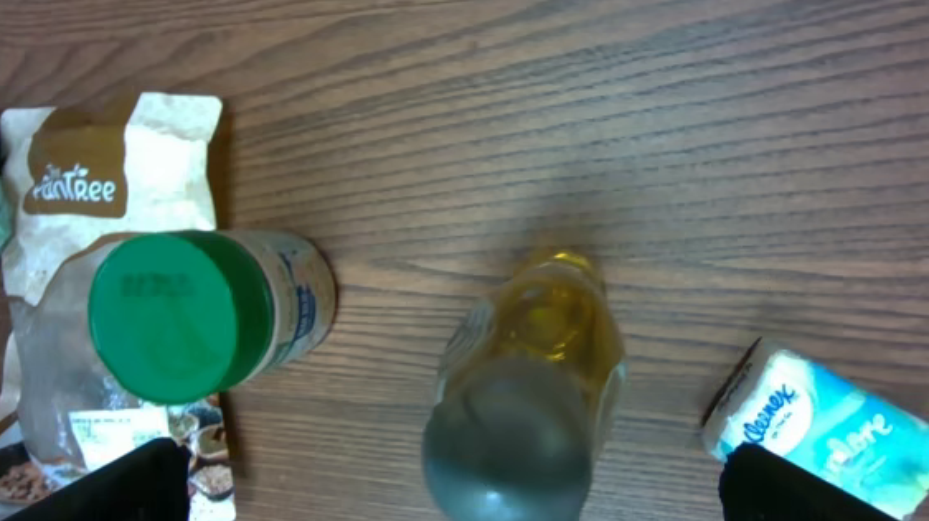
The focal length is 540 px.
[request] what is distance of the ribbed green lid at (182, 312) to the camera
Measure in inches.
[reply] It's 7.7 inches away.
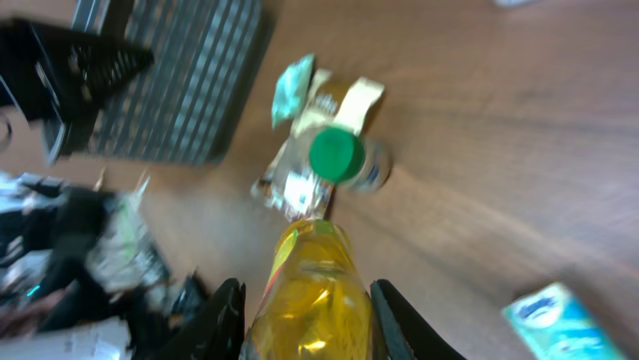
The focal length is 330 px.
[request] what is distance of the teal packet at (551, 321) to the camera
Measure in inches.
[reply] It's 9.9 inches away.
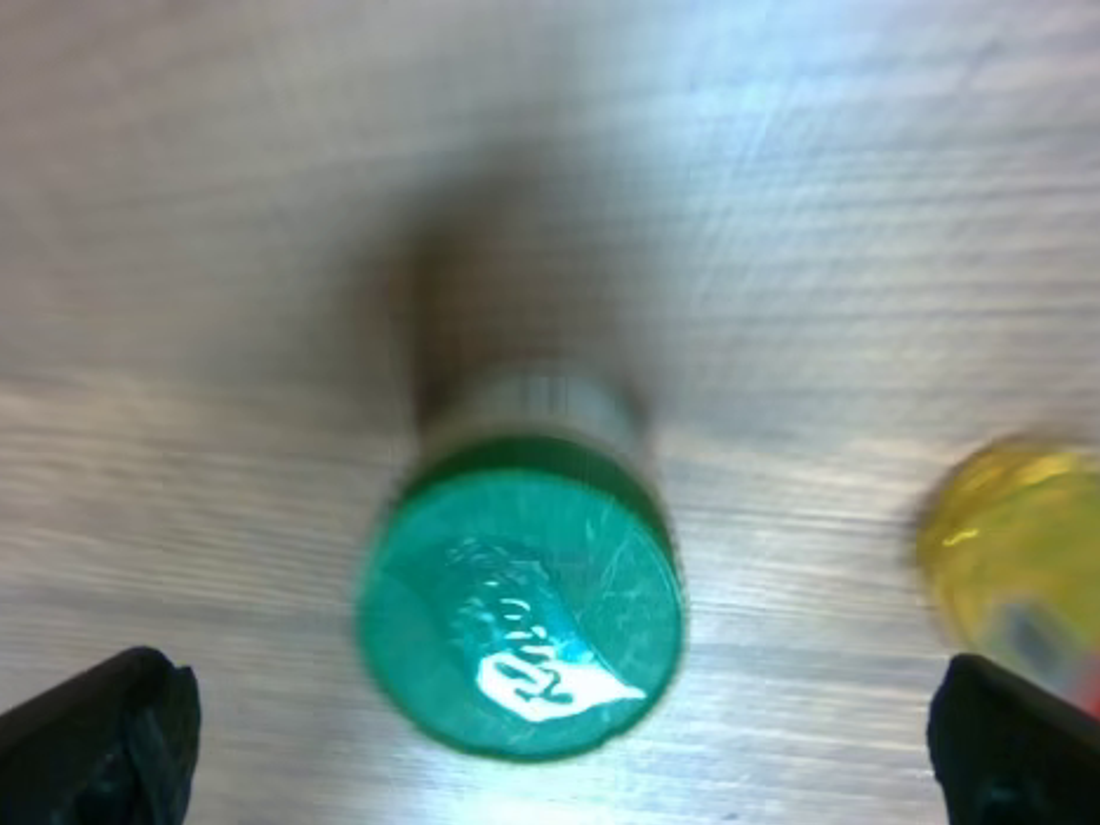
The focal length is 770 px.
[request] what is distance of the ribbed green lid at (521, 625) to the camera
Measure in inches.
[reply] It's 6.4 inches away.
